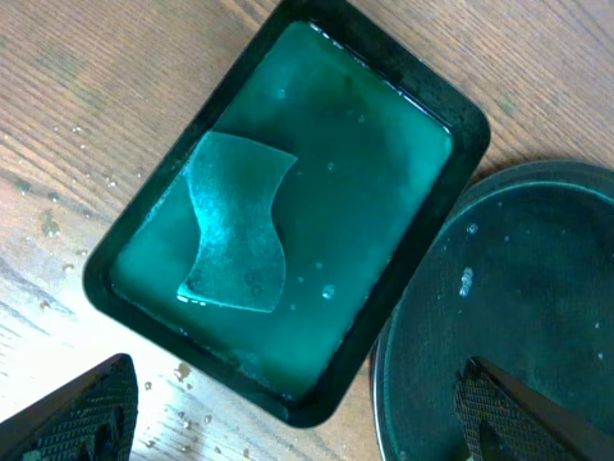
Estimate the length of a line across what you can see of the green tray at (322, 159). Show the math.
Physical span ≈ 27.6 cm
Opposite edges: (193, 365), (390, 38)
Span in pixels = √((390 - 193)² + (365 - 38)²) = 382 px
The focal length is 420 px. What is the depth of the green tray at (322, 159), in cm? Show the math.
Depth = focal length × physical span / span in pixels = 420 × 27.6 / 382 = 30.3 cm
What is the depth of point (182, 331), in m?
0.29
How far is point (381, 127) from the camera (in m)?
0.34
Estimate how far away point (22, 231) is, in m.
0.28
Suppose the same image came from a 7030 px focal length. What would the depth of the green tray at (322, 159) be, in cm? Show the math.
Depth = focal length × physical span / span in pixels = 7030 × 27.6 / 382 = 507.9 cm
